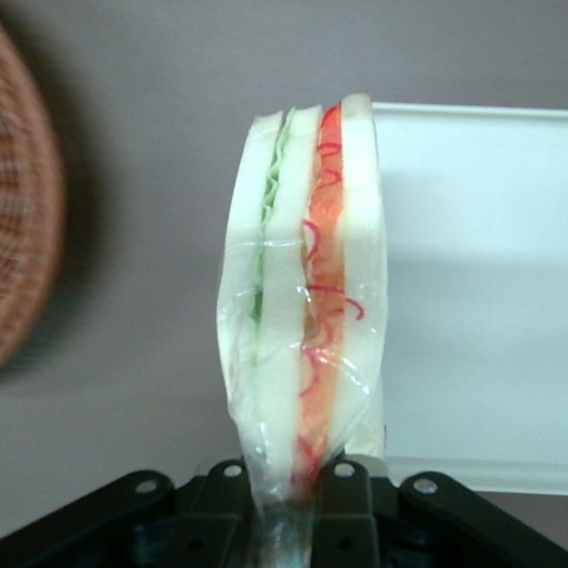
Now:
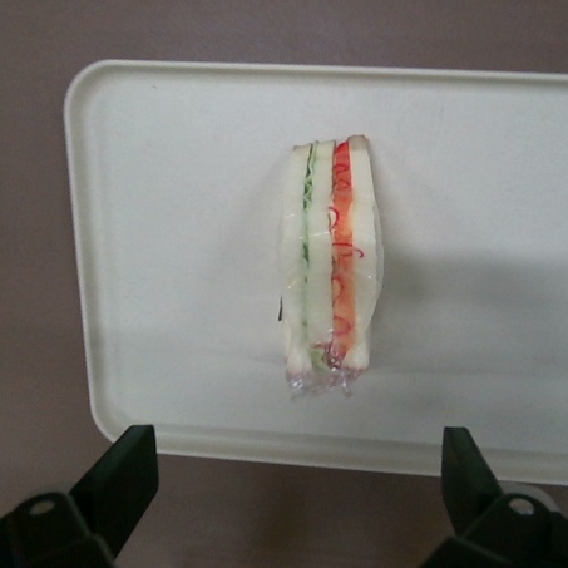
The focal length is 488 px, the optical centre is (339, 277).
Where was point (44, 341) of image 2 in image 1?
hidden
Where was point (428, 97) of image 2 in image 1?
out of view
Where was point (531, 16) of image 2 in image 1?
out of view
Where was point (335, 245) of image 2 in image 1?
moved
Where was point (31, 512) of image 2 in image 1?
on the gripper
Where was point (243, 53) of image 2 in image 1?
[504, 97]
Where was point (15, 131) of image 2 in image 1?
hidden
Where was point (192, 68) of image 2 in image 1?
[452, 110]
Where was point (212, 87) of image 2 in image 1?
[470, 129]
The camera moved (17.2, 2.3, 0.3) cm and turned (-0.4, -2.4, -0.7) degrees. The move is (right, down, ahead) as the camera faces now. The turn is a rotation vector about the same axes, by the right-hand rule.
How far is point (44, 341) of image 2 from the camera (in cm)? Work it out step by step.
In image 1: hidden, so can't triangulate
Depth ≈ 34.7 cm
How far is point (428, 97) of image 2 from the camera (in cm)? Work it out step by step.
In image 1: out of view, so can't triangulate
Depth ≈ 28.7 cm
